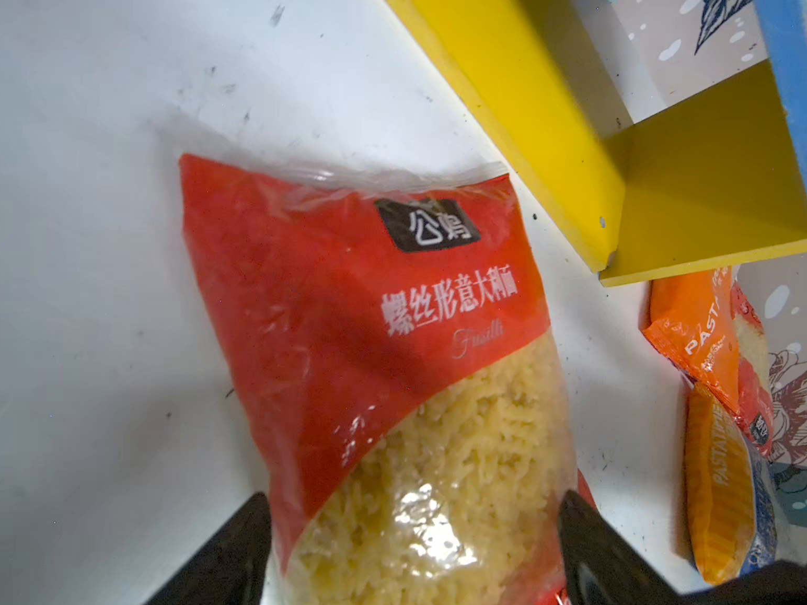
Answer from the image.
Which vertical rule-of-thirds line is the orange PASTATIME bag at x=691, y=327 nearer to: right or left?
Right.
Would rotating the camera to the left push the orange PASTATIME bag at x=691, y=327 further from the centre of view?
Yes.
